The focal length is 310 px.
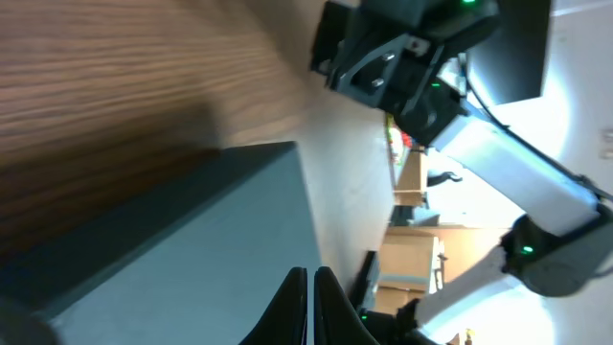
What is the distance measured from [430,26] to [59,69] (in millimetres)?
295

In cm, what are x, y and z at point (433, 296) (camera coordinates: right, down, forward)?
(20.9, 20.7, 51.8)

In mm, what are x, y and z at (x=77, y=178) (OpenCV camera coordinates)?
(-144, 4, 191)

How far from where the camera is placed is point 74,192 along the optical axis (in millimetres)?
189

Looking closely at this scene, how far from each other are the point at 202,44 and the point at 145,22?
0.197ft

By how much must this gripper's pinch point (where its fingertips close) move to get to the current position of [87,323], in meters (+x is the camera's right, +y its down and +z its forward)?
(-0.084, 0.024, 0.022)

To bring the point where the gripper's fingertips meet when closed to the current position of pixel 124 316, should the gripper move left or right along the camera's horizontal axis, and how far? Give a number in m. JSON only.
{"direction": "left", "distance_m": 0.077}

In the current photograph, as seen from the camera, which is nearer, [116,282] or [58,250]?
[116,282]

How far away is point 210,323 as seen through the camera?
173 millimetres

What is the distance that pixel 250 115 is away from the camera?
35.5cm

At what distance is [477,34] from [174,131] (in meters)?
0.286

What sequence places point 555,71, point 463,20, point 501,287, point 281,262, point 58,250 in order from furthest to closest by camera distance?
point 555,71 > point 501,287 > point 463,20 > point 281,262 > point 58,250

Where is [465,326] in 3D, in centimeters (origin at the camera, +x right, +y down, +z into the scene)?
(23.5, 22.9, 46.1)

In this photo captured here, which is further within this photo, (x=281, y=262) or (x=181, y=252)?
(x=281, y=262)

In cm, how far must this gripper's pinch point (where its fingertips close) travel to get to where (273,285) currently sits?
14.8

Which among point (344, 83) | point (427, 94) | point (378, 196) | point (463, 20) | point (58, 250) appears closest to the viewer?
point (58, 250)

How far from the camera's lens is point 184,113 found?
269 millimetres

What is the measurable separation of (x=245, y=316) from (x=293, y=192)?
105 millimetres

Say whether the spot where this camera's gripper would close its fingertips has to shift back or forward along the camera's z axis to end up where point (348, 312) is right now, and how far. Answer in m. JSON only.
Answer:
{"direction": "back", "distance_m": 0.030}

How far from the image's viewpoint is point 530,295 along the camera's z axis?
1.262ft

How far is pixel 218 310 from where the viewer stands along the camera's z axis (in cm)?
18.0

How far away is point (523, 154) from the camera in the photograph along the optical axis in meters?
0.327

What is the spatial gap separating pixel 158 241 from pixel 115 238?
1.06 inches

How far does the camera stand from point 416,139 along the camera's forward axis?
0.341 metres

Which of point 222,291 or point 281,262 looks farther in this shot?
point 281,262

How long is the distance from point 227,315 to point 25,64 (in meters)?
0.182

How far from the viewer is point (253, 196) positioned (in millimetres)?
215
